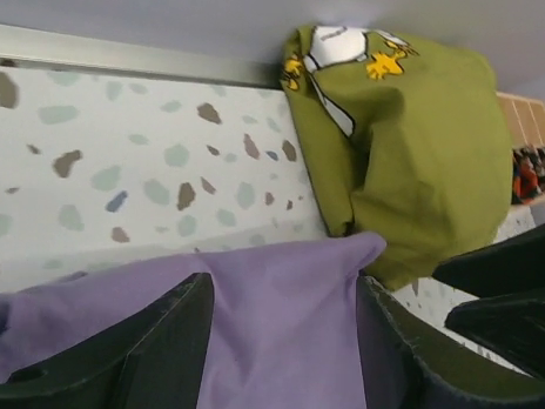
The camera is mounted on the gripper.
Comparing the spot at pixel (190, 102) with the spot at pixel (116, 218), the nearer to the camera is the spot at pixel (116, 218).
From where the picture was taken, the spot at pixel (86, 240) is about 0.257 m away.
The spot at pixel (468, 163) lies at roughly 0.378 m from the camera.
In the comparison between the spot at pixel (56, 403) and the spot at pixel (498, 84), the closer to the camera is the spot at pixel (56, 403).
